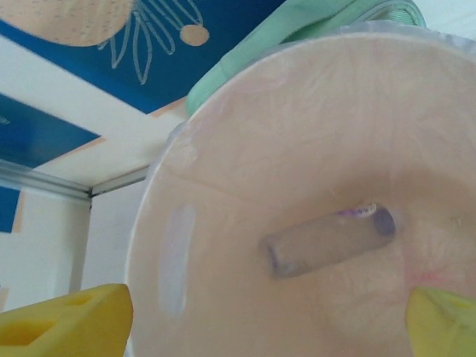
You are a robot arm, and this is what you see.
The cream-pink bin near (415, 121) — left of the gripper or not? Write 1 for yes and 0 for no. 0
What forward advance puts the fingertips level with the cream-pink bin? 175 mm
